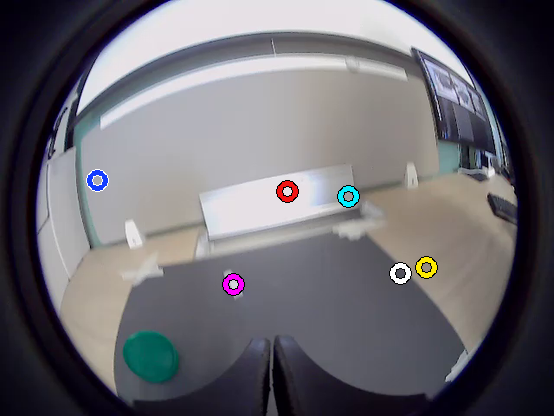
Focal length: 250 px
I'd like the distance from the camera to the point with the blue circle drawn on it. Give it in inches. 15.4 inches
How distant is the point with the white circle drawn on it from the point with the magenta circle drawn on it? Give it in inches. 8.3 inches
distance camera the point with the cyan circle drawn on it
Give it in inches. 19.6 inches
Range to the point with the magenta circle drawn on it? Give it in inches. 11.2 inches
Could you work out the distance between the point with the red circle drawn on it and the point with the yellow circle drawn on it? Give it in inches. 12.1 inches
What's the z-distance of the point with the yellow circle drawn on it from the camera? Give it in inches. 10.1 inches
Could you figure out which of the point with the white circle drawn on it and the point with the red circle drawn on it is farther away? The point with the red circle drawn on it
